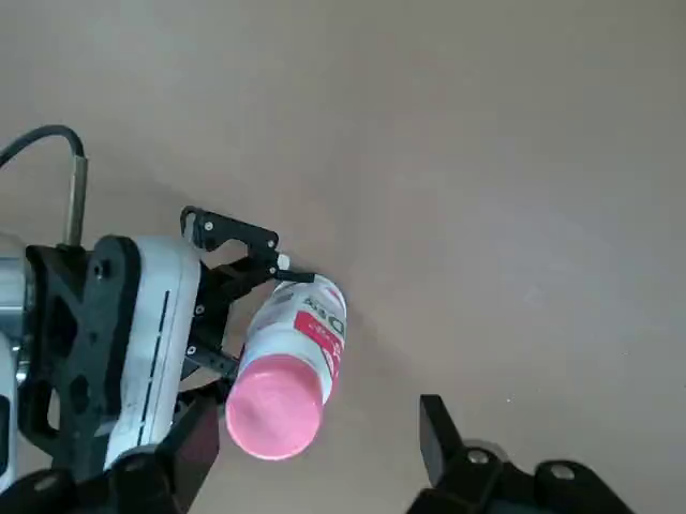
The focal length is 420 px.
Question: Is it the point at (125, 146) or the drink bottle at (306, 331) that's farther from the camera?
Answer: The point at (125, 146)

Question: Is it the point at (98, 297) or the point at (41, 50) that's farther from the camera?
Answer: The point at (41, 50)

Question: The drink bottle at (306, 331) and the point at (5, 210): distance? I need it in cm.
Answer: 31.5 centimetres

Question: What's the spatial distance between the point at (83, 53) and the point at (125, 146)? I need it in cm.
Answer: 8.1 centimetres

